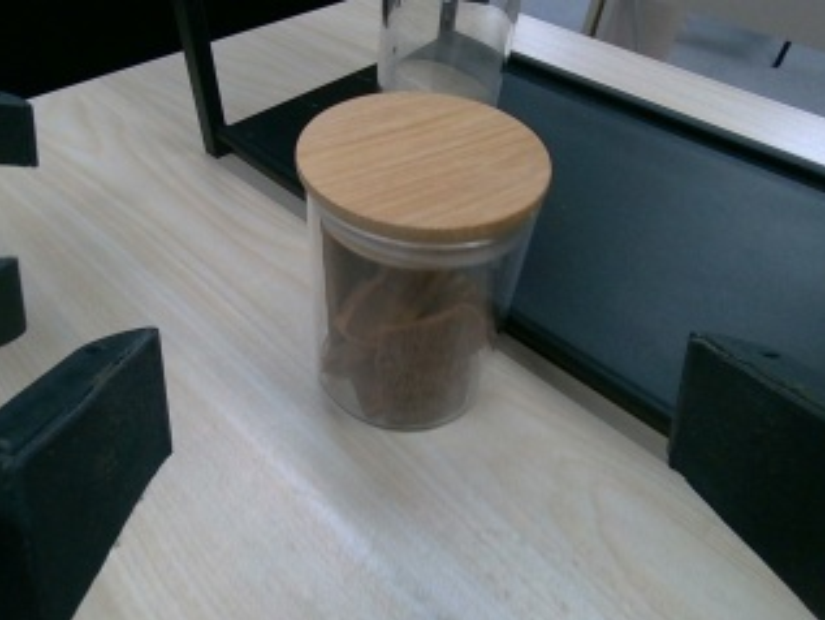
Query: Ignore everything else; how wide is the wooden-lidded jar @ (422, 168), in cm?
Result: 6.0
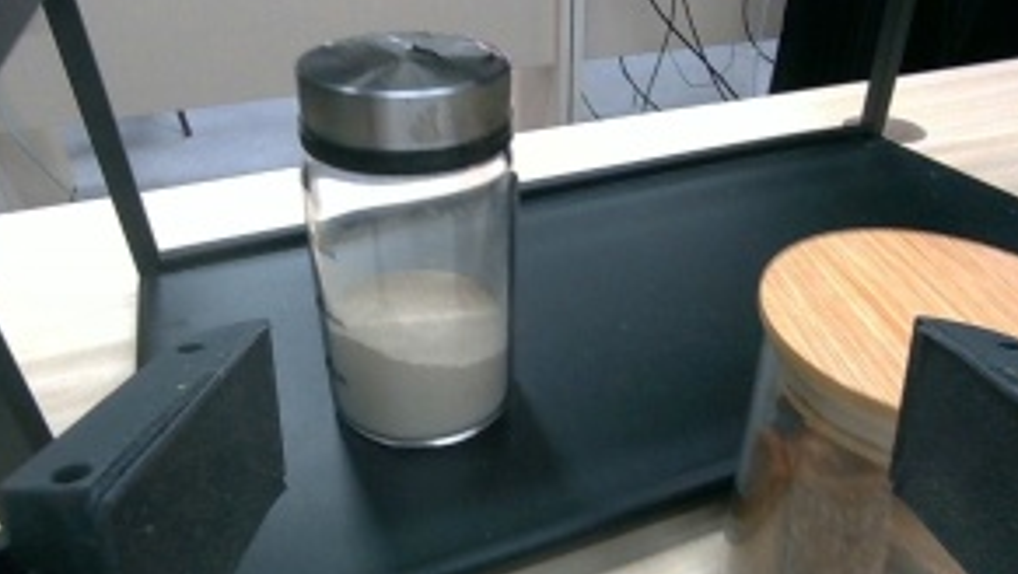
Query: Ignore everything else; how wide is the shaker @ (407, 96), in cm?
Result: 5.4
